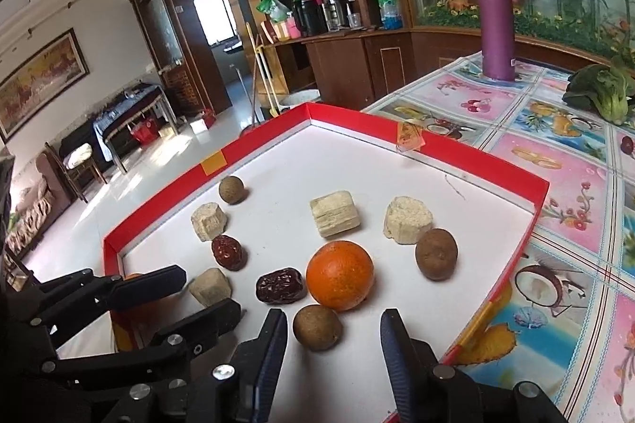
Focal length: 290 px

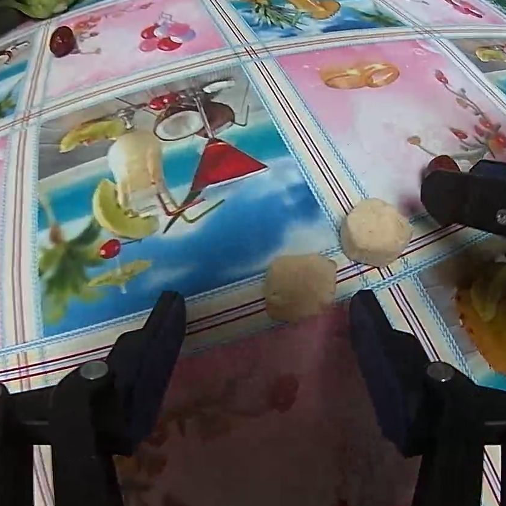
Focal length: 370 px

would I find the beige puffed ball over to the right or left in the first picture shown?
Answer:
left
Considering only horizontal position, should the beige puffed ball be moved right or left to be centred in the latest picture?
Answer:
left
